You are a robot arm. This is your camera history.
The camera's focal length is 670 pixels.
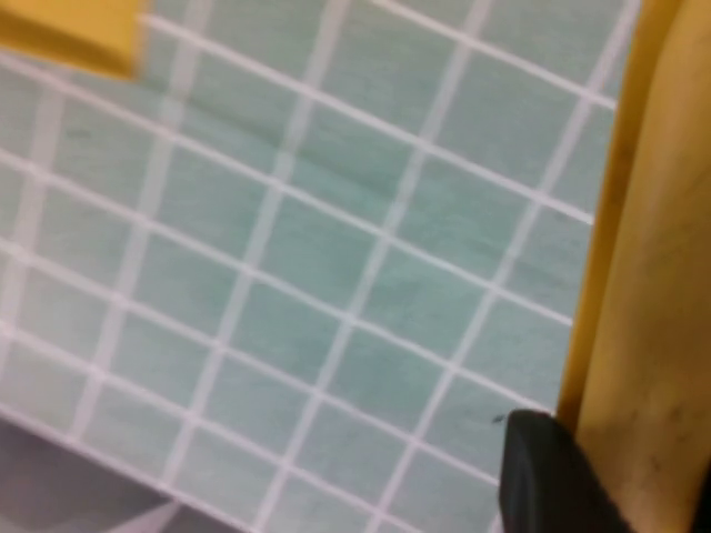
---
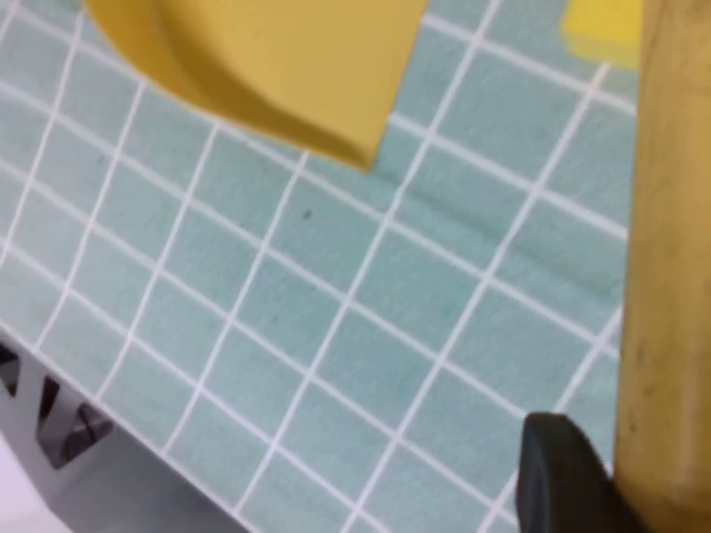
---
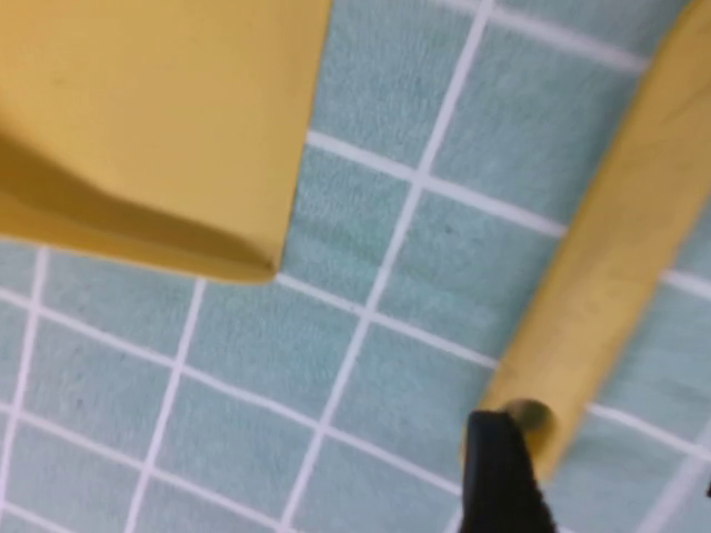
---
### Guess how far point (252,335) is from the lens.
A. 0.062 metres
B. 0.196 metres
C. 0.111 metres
B. 0.196 metres

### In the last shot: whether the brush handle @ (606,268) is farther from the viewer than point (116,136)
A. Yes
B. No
B. No

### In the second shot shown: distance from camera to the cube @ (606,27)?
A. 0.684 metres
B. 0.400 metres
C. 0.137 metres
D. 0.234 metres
D. 0.234 metres

